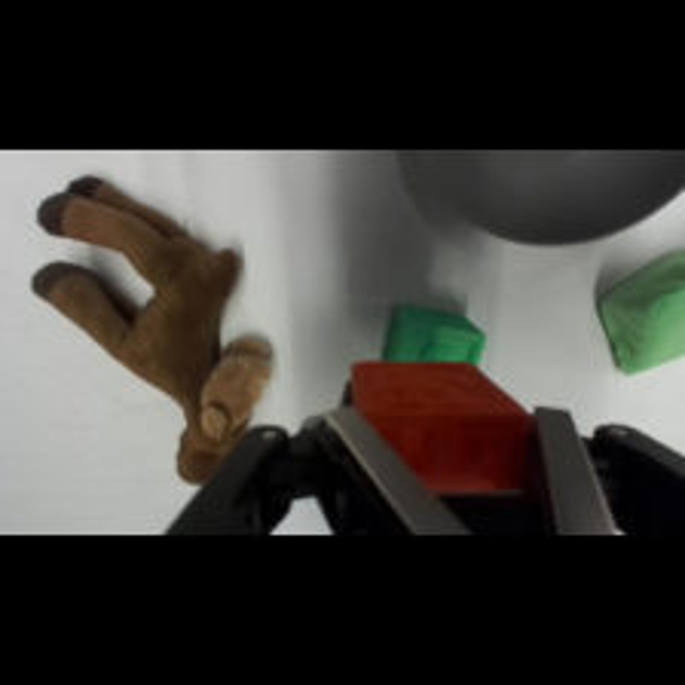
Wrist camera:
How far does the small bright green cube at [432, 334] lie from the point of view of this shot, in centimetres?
The small bright green cube at [432, 334] is at a depth of 24.1 cm.
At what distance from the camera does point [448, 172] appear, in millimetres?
The z-distance from the camera to point [448, 172] is 236 mm.
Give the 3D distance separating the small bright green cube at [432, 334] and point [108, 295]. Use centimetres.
Measured in 3D, the distance from the small bright green cube at [432, 334] to point [108, 295] is 23.6 cm.
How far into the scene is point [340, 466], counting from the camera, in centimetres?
Along the camera's viewing axis, point [340, 466] is 9.4 cm out.
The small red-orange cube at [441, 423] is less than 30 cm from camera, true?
Yes.
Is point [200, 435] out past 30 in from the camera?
No.
